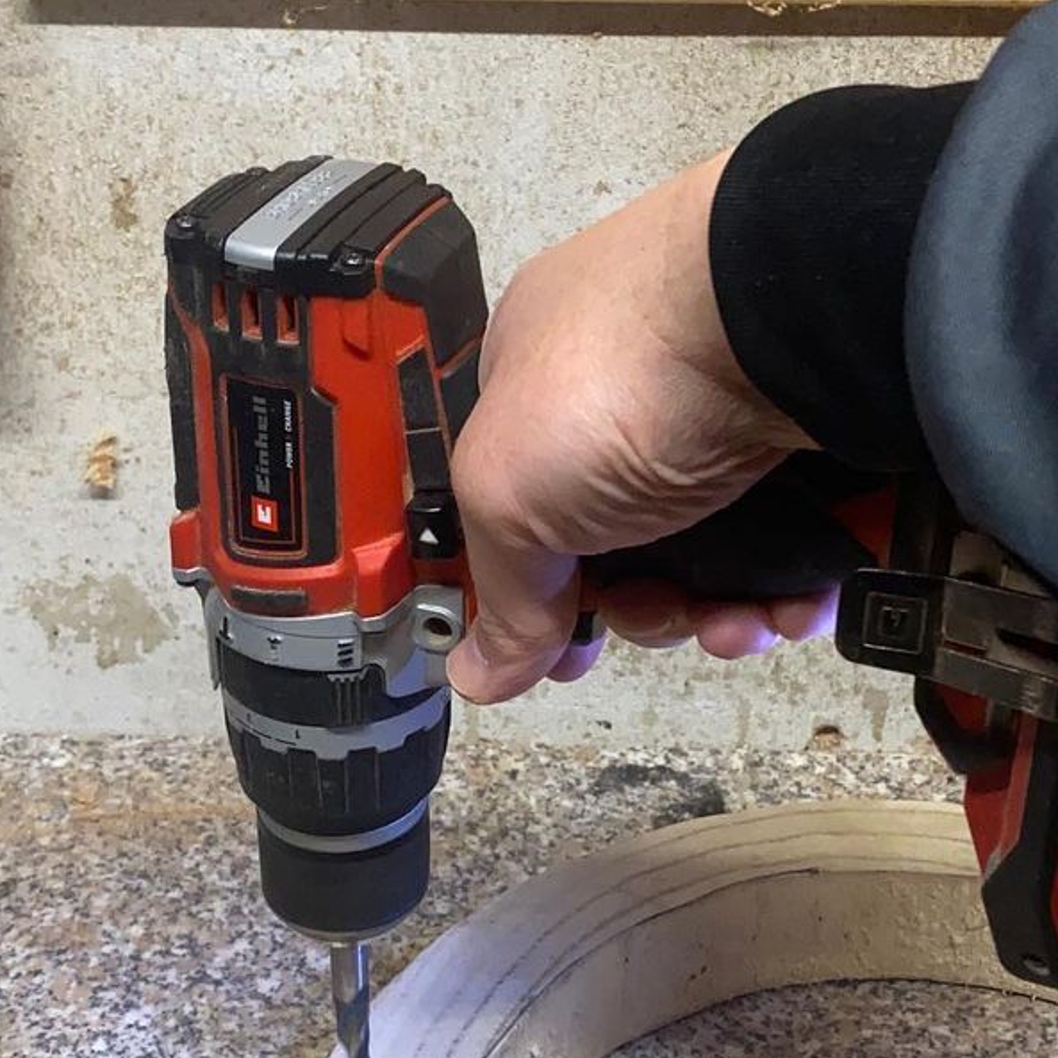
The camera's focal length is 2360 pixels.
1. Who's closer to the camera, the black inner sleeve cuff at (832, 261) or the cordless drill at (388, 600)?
That's the black inner sleeve cuff.
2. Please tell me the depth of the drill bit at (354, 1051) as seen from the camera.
It's about 594 mm away.
